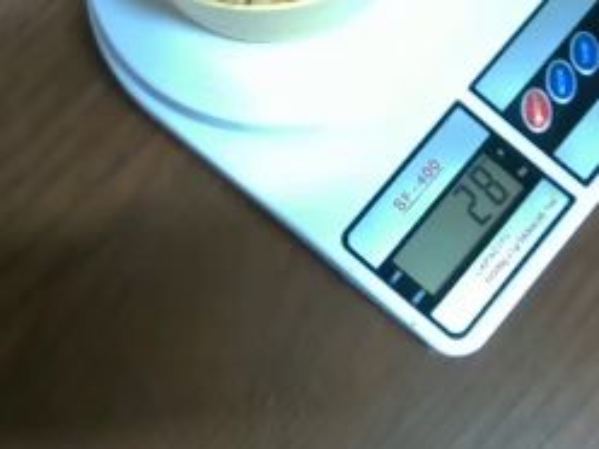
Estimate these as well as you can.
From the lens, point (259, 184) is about 0.281 m away.
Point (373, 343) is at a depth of 0.284 m.
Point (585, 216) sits 0.278 m from the camera.
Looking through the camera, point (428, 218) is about 0.276 m away.
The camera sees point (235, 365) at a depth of 0.286 m.
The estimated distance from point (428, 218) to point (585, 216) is 0.056 m.
